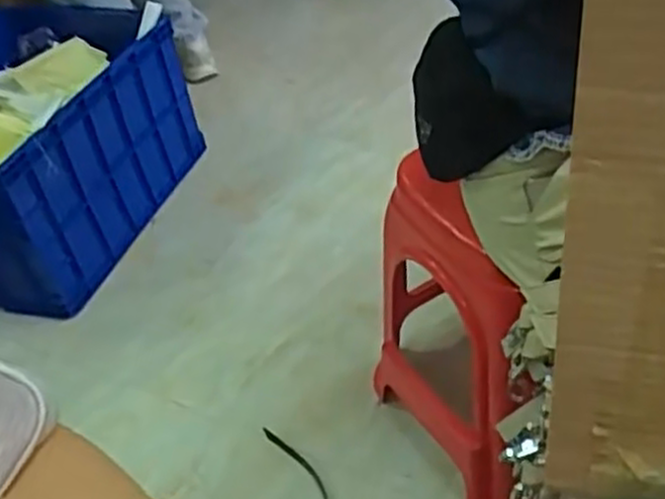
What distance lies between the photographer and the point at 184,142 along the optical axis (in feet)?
5.755

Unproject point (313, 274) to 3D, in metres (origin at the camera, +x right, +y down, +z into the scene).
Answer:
(-0.032, 0.049, 1.619)

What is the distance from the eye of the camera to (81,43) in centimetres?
169.9

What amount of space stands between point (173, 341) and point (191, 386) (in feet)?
0.338

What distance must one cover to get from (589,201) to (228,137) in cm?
155.4

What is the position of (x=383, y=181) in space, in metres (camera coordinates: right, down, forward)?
(0.118, -0.153, 1.741)

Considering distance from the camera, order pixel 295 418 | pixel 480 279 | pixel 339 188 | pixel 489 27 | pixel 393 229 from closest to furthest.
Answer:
pixel 489 27 → pixel 480 279 → pixel 393 229 → pixel 295 418 → pixel 339 188

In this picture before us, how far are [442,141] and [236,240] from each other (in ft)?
3.065

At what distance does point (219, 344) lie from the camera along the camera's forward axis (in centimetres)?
150.3

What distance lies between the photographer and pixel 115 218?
1.598m

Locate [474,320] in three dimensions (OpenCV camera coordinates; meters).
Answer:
(0.186, 0.091, 0.999)

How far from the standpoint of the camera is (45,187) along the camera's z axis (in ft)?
4.730

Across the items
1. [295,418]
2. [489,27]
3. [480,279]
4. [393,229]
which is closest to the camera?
[489,27]

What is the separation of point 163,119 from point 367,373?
716 millimetres

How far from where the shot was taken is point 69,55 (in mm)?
1695

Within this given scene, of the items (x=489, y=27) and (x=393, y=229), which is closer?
(x=489, y=27)

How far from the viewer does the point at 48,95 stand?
1583 mm

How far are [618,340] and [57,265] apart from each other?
1.276 metres

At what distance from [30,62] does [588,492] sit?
5.197ft

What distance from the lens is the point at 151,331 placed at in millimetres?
1554

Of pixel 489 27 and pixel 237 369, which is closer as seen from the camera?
pixel 489 27

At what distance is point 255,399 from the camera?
1420 millimetres

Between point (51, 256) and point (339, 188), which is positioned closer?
point (51, 256)
